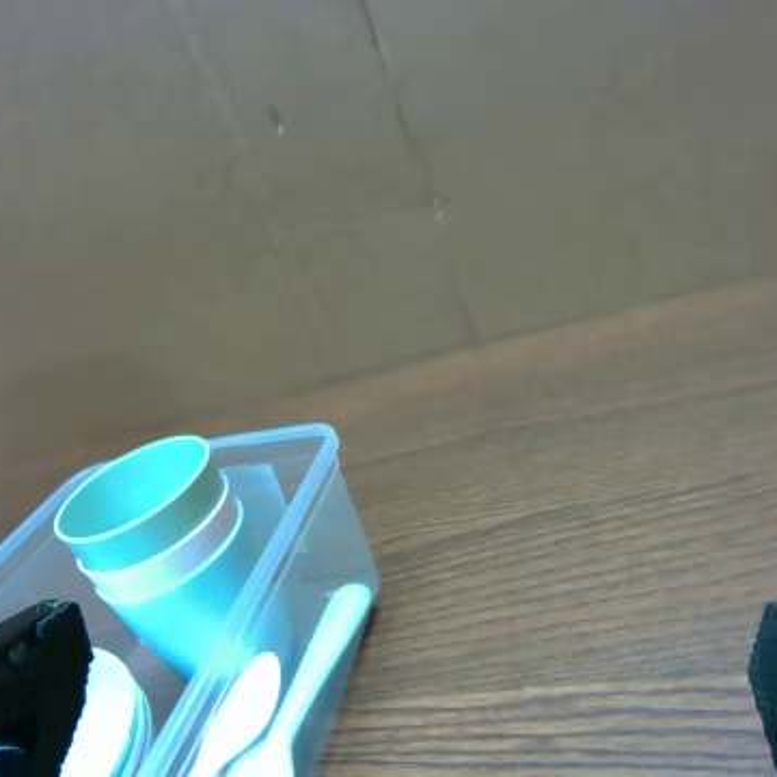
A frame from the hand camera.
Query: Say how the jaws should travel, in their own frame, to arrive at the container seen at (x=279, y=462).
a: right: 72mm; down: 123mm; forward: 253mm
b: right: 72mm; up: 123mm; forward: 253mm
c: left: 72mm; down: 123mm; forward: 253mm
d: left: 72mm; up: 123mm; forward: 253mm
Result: c: left: 72mm; down: 123mm; forward: 253mm
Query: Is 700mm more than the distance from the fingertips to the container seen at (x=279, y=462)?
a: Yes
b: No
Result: a: Yes
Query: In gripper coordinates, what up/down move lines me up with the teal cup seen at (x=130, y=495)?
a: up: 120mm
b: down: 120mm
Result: b: down: 120mm
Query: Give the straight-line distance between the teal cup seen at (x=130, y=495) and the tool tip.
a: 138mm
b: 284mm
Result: b: 284mm
